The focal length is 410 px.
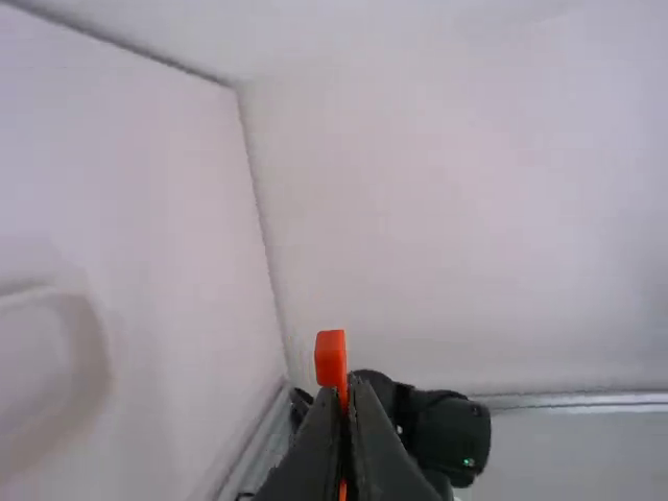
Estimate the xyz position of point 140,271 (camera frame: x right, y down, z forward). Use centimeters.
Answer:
(-27.1, 2.3, 54.1)

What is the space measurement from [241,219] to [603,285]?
781mm

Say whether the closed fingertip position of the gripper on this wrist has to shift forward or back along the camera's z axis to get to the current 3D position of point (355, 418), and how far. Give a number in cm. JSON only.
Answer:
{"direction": "back", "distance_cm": 2.1}

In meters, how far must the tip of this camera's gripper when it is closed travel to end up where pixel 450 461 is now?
0.27

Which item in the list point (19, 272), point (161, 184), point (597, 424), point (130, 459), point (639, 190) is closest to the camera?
point (19, 272)

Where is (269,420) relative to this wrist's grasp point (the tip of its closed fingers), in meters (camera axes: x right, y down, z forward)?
(-0.153, 0.310, 0.750)

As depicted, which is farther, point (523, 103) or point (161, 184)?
point (523, 103)

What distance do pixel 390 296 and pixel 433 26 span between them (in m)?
0.56

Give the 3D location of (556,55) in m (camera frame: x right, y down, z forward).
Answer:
(0.412, -0.383, 0.778)

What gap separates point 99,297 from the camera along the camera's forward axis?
46.8 cm

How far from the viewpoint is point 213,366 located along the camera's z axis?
69.3cm

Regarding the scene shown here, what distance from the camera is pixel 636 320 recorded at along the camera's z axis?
857 mm

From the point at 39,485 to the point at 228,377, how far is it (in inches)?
14.56

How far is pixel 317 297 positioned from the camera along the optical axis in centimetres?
99.2

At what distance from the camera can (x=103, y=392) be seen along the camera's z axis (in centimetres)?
41.6

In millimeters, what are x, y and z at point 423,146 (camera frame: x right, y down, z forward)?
(170, -229, 865)

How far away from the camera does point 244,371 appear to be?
807mm

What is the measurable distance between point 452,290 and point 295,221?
394 millimetres

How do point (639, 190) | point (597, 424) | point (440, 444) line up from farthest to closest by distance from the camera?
1. point (597, 424)
2. point (639, 190)
3. point (440, 444)

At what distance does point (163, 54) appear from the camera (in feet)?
2.11

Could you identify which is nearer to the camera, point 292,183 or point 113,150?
point 113,150

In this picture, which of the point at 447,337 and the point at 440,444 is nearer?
the point at 440,444

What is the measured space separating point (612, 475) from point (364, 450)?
1152 millimetres

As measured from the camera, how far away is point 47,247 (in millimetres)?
409

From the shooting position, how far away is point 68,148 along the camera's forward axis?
0.45 m

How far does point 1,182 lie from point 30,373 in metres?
0.18

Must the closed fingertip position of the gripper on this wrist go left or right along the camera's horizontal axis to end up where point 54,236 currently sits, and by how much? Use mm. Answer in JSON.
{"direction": "left", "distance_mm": 300}
